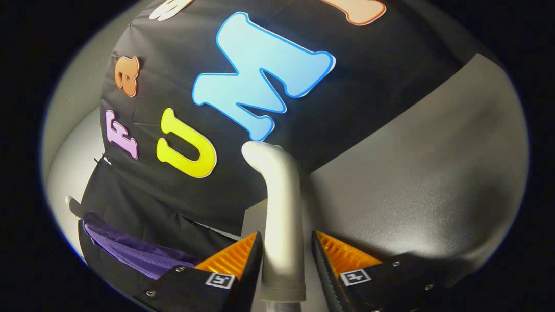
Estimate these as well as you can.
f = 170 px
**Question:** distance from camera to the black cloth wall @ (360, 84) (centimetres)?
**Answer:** 32.9 cm

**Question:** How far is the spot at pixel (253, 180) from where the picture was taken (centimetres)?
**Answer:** 60.3 cm

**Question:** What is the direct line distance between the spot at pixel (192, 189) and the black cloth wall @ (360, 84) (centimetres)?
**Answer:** 82.5 cm

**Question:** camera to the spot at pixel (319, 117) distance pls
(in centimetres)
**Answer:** 40.7 cm

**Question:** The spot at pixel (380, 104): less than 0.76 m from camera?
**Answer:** yep

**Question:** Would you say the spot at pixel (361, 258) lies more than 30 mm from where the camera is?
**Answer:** yep

